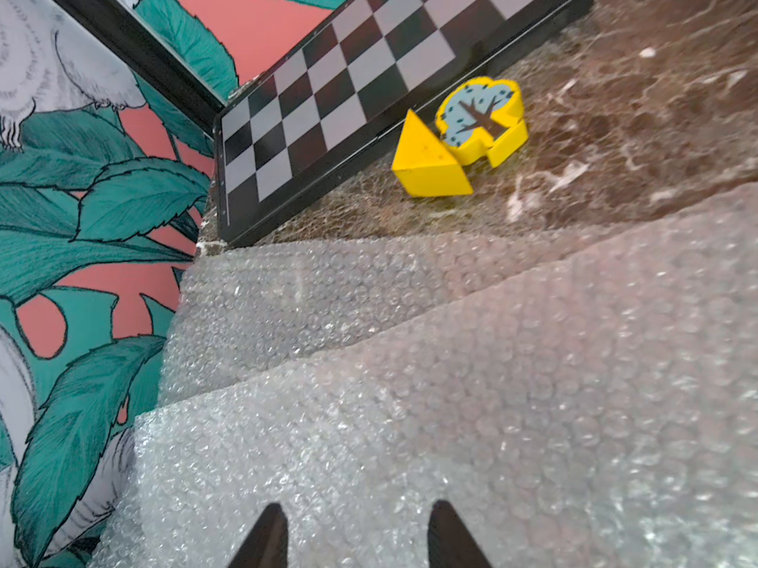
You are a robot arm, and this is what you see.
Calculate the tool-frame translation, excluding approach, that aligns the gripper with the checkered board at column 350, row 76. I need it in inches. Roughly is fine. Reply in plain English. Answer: 0 inches to the left and 4 inches up in the gripper's own frame.
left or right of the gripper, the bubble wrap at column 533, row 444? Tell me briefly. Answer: Should be right.
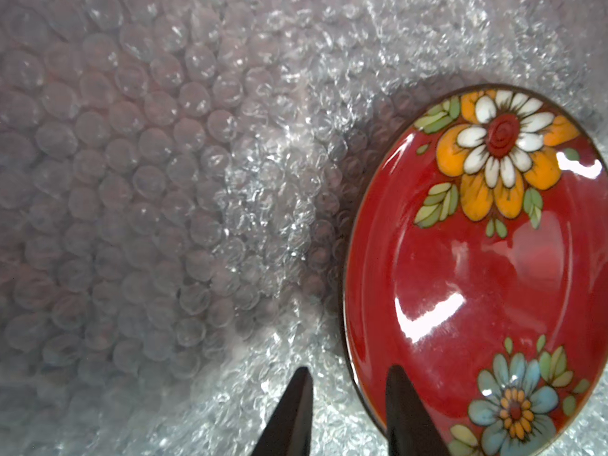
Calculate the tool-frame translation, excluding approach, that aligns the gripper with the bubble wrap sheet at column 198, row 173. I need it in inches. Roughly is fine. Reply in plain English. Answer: 2 inches to the left and 2 inches up in the gripper's own frame.
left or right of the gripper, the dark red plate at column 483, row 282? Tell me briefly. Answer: Should be right.
